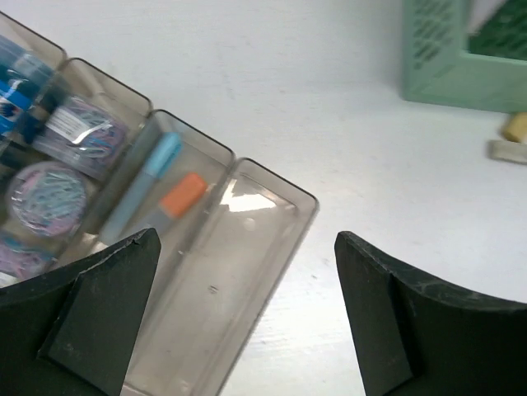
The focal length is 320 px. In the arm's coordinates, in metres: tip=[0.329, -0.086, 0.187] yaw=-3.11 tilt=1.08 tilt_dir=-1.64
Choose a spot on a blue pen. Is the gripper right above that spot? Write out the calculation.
Blue pen: at (167, 148)
Spot straight below the gripper: (223, 249)
Error right in the image ≈ -0.055 m
Error up in the image ≈ 0.090 m
Image right, in the arm's axes = (cos(yaw), sin(yaw)) = (cos(-3.11), sin(-3.11)) = (-1.000, -0.032)
Image up, in the arm's axes = (-sin(yaw), cos(yaw)) = (0.032, -1.000)
Move = error right × image right + error up × image up = -0.055 × (-1.000, -0.032) + 0.090 × (0.032, -1.000) = (0.058, -0.088) m
Target = tip + move = (0.329, -0.086) + (0.058, -0.088) = (0.387, -0.174) m
Length of the move = √(0.058² + (-0.088)²) = 0.105 m
Lined up (within 0.02 m)? 0.105 ≥ 0.02, so no
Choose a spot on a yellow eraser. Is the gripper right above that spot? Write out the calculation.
Yellow eraser: at (515, 132)
Spot straight below the gripper: (223, 249)
Error right in the image ≈ 0.318 m
Error up in the image ≈ 0.129 m
Image right, in the arm's axes = (cos(yaw), sin(yaw)) = (cos(-3.11), sin(-3.11)) = (-1.000, -0.032)
Image up, in the arm's axes = (-sin(yaw), cos(yaw)) = (0.032, -1.000)
Move = error right × image right + error up × image up = 0.318 × (-1.000, -0.032) + 0.129 × (0.032, -1.000) = (-0.314, -0.139) m
Target = tip + move = (0.329, -0.086) + (-0.314, -0.139) = (0.015, -0.225) m
Length of the move = √((-0.314)² + (-0.139)²) = 0.343 m
Lined up (within 0.02 m)? 0.343 ≥ 0.02, so no
